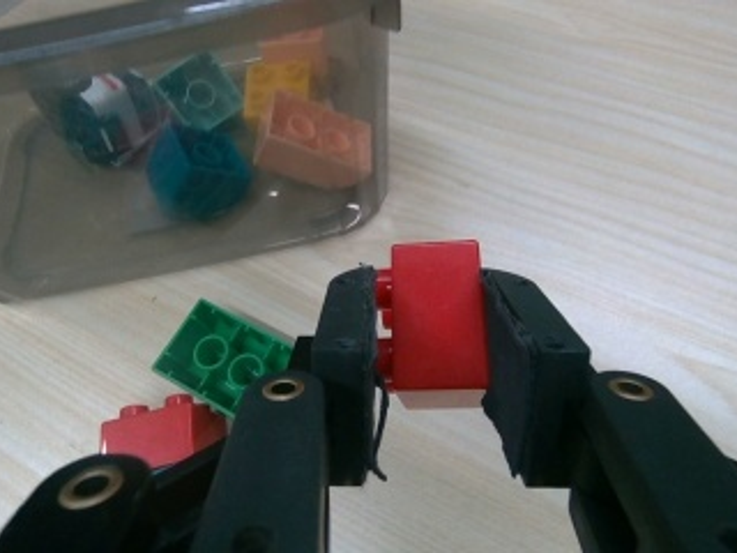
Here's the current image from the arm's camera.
### Distance to pixel column 148, row 79 exceeds distance to the red brick at column 436, row 323 by how much?
14.3 centimetres

### the depth at pixel column 307, row 429?
6.4 centimetres

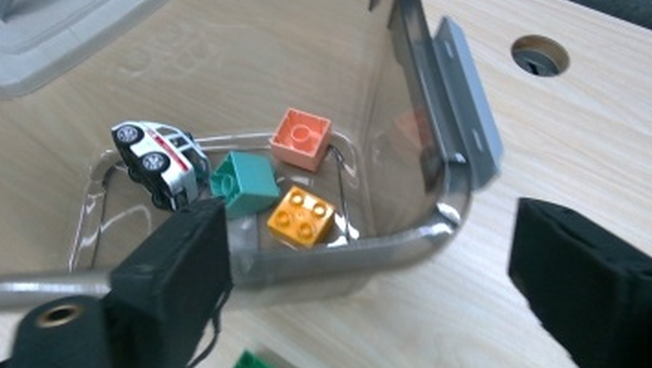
### Distance to pixel column 292, row 77 exceeds distance to the teal brick at column 244, row 184 by how much?
8.2 centimetres

### the depth at the salmon brick at column 301, row 140?
26.8 centimetres

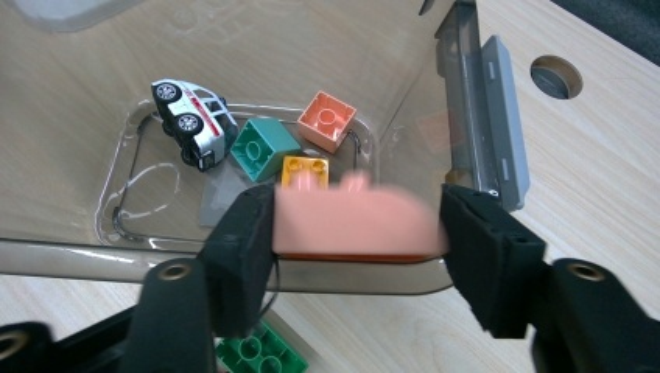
### the depth at the green brick at column 263, row 146?
23.3 centimetres

